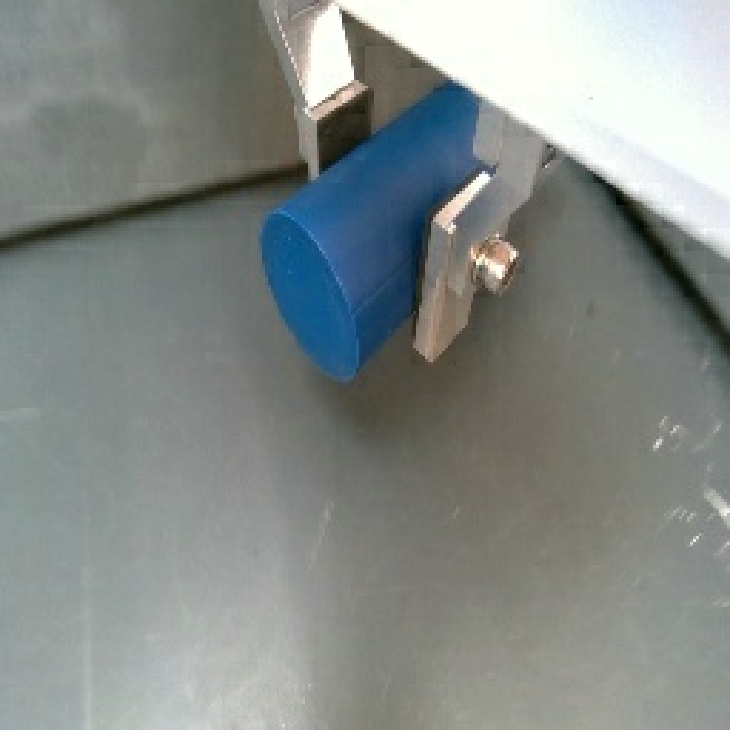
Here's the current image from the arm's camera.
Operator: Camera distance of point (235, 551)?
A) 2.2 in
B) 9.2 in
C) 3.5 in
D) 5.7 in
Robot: D) 5.7 in
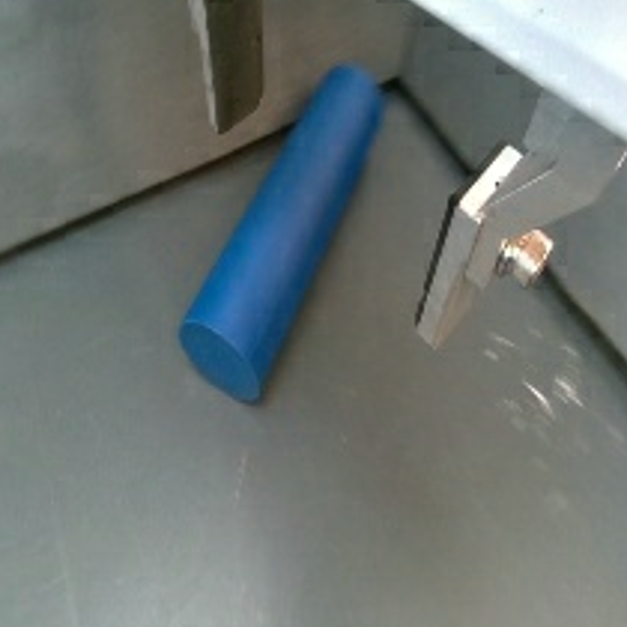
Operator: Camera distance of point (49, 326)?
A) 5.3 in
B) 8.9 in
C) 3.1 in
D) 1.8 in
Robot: B) 8.9 in
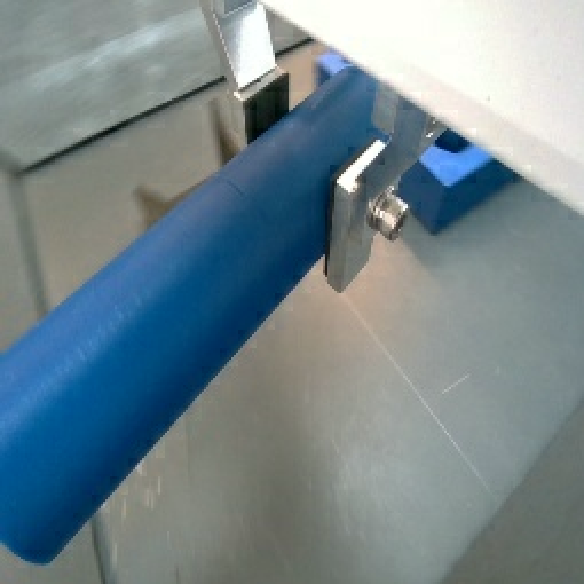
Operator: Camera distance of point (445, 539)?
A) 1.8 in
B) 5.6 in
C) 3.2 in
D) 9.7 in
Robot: D) 9.7 in
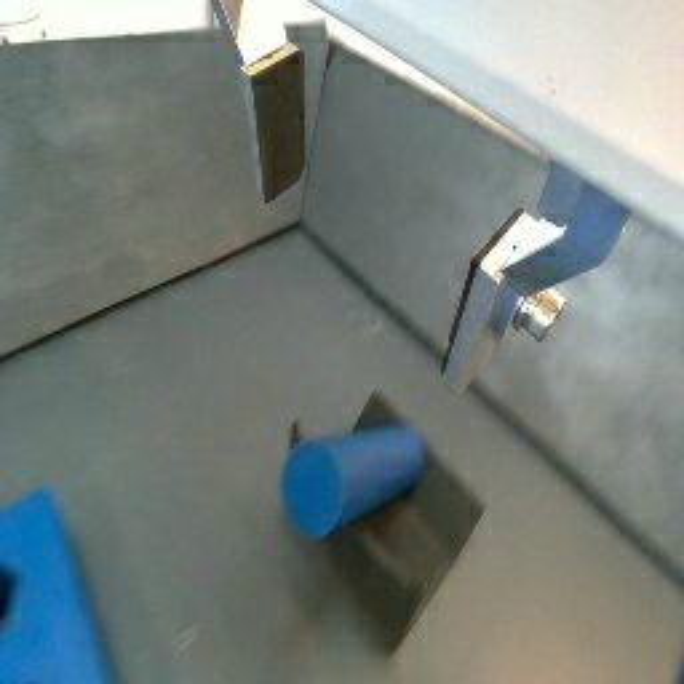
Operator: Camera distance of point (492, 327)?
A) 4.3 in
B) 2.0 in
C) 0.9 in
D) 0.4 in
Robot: A) 4.3 in
